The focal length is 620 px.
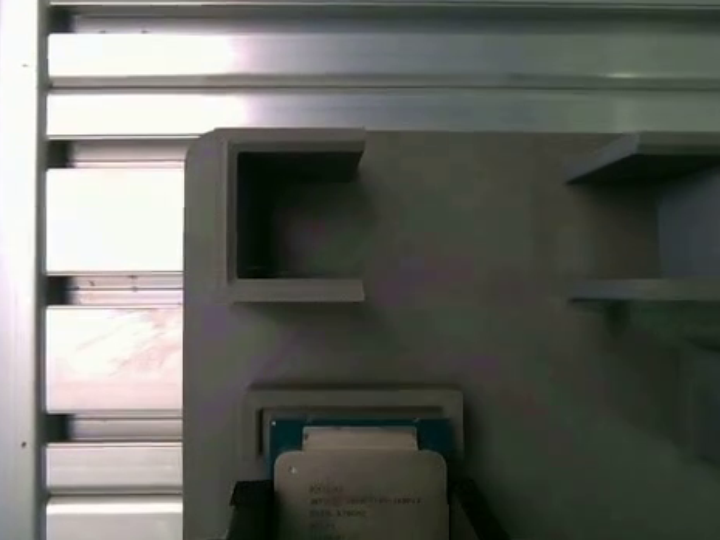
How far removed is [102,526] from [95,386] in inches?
1.61

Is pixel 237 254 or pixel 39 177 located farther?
pixel 39 177

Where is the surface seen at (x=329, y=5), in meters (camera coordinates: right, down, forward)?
(-0.009, -0.078, 0.180)

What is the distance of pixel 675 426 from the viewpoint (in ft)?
0.591

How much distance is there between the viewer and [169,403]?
0.574 feet

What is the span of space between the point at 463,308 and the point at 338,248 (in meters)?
0.039

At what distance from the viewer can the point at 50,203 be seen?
0.566ft

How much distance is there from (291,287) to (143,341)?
0.213 feet

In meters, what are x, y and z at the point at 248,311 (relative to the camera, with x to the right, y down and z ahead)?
(-0.031, 0.012, 0.171)

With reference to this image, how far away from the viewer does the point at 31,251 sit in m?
0.172

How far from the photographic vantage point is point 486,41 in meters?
0.185

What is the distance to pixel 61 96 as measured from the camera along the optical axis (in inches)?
6.83

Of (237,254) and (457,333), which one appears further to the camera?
(457,333)

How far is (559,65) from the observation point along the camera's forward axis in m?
0.186

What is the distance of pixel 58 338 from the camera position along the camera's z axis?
173 mm

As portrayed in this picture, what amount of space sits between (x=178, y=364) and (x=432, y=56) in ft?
0.385

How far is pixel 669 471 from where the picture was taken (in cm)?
18.0

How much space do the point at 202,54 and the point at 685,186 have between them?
0.455 ft

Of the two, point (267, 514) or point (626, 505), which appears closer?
point (267, 514)

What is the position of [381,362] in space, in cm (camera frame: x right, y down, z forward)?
(0.6, 2.6, 17.3)

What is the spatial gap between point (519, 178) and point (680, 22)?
7.2 cm
